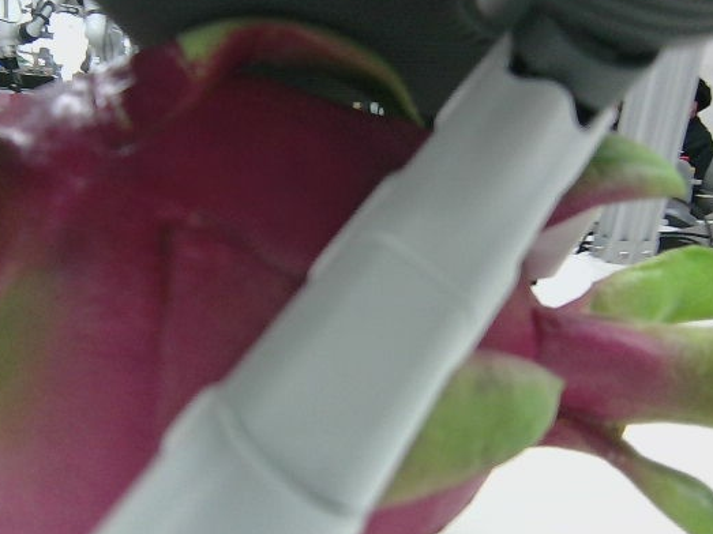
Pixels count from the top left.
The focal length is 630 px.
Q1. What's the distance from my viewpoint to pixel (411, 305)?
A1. roughly 70 millimetres

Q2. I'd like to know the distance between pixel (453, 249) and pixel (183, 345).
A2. roughly 37 millimetres

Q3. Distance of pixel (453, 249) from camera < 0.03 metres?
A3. no

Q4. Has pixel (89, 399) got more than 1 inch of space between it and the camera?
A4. yes

